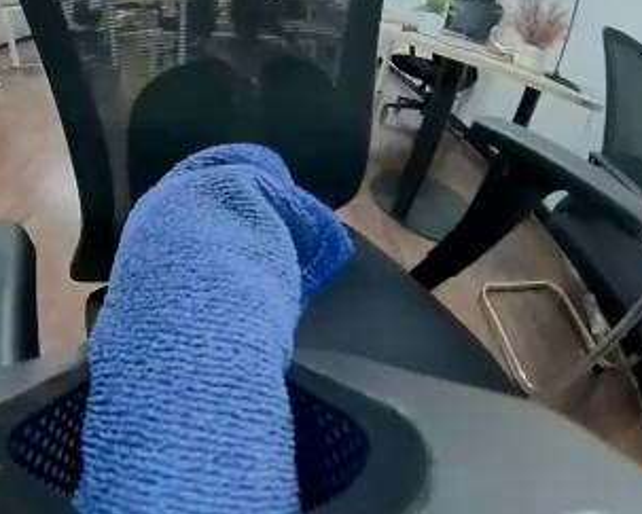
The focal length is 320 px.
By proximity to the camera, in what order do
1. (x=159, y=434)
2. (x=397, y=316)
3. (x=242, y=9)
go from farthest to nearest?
(x=397, y=316), (x=242, y=9), (x=159, y=434)

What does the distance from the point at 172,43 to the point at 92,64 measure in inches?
3.44

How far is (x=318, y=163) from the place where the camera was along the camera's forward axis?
46.9cm

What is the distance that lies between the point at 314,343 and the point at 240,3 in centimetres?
42.4

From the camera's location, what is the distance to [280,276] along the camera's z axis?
3.16 inches

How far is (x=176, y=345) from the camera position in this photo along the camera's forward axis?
0.06 m

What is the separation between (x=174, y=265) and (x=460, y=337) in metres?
0.51

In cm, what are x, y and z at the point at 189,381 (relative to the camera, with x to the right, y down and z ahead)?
(-2.5, 2.7, 6.2)

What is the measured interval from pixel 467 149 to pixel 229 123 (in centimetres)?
247.7

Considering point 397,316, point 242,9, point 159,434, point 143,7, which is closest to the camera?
point 159,434

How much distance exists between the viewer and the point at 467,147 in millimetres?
2445

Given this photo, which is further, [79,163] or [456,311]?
[456,311]

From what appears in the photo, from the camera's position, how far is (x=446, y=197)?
69.01 inches

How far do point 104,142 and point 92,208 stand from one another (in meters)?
0.08

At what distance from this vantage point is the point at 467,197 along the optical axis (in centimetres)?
184.3

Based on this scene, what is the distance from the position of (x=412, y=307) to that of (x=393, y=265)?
0.08 metres

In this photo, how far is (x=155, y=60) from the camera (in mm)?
247

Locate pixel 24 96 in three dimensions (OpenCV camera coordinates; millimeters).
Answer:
(-2265, -1232, 1555)

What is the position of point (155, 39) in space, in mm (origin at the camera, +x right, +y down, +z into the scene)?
(-148, -214, 236)

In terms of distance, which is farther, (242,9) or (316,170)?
(316,170)

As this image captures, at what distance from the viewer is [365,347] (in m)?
0.45

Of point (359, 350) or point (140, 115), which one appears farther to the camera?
point (359, 350)

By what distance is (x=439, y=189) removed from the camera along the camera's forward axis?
5.901ft
